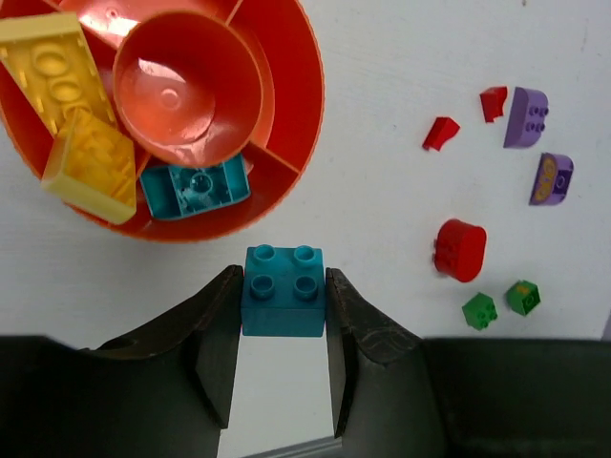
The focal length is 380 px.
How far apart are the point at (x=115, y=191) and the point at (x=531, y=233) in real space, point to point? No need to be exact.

Just about 49 centimetres.

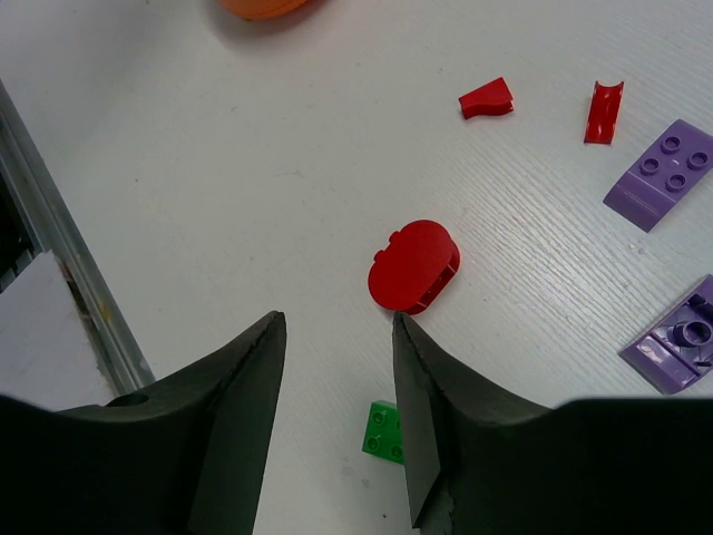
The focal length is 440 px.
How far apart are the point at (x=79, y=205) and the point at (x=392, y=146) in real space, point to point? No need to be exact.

Just about 34 centimetres.

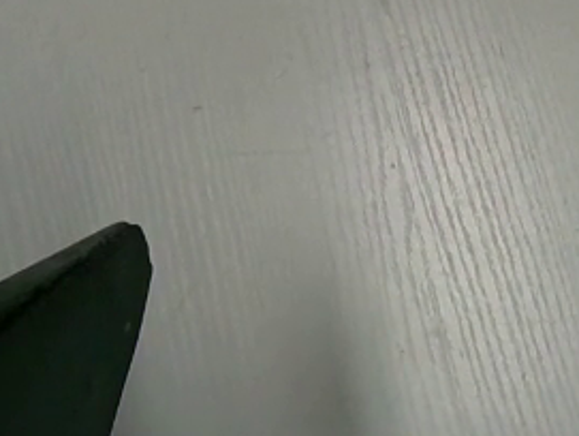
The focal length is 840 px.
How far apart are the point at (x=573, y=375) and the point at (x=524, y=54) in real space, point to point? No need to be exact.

Just about 12 centimetres.

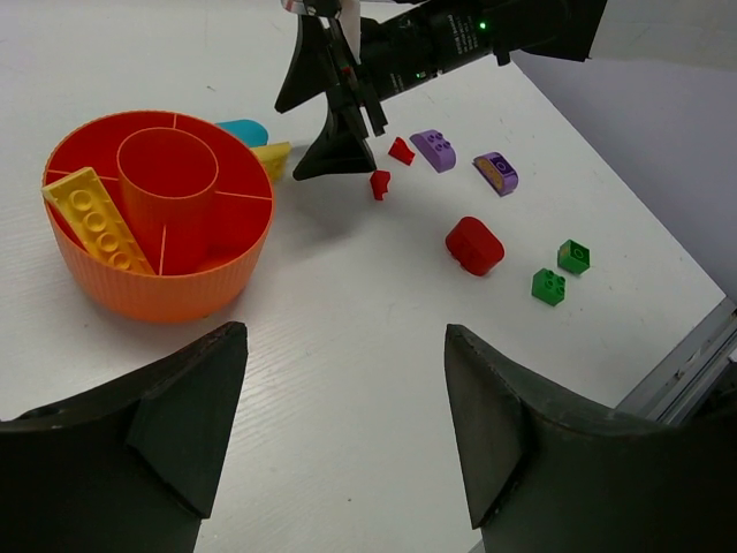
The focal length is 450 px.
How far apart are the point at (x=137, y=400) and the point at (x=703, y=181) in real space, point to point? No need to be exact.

Just about 88 centimetres.

